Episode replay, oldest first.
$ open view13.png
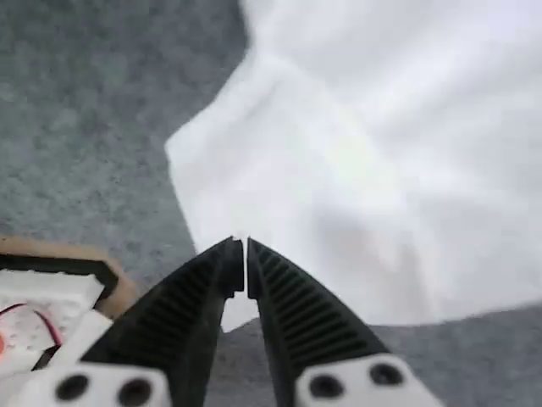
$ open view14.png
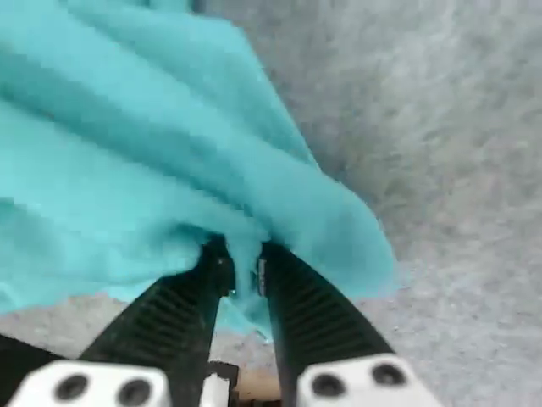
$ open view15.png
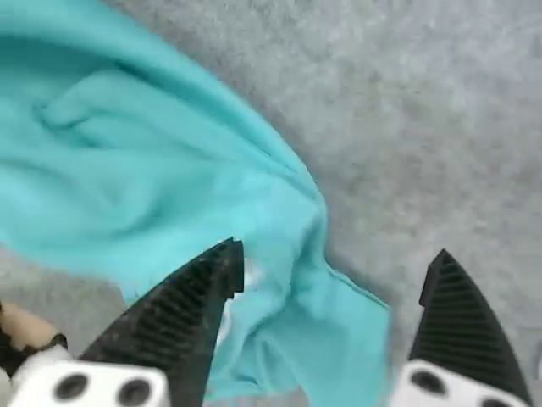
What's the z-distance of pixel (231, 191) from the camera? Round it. 18 centimeters.
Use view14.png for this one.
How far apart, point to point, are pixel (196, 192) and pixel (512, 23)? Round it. 9 centimeters.
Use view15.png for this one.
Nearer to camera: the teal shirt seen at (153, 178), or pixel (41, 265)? The teal shirt seen at (153, 178).
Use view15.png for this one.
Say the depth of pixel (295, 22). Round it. 16 centimeters.
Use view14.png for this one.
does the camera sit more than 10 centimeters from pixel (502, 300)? Yes.
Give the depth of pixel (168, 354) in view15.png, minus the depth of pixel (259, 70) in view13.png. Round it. -5 centimeters.
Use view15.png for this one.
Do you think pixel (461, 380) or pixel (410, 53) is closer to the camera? Pixel (461, 380).
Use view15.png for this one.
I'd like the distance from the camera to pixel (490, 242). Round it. 19 centimeters.
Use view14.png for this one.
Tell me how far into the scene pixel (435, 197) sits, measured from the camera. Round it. 12 centimeters.
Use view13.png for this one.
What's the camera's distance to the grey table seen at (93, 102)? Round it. 15 centimeters.
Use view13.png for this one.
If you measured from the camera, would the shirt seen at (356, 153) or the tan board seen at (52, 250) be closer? The shirt.
